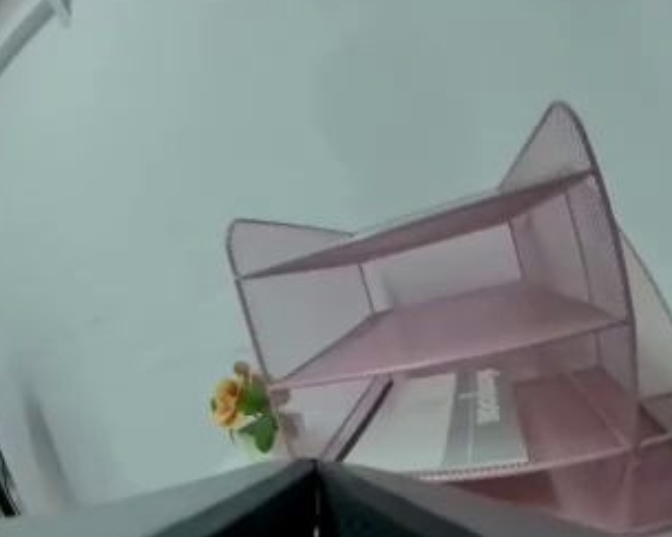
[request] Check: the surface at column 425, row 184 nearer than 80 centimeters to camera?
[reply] Yes.
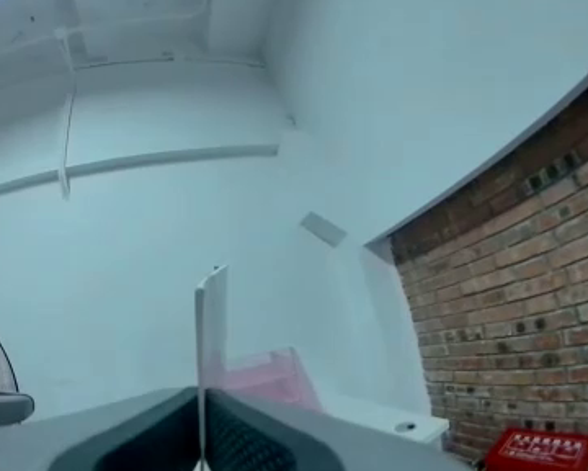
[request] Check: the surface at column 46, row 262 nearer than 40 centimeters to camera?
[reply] No.
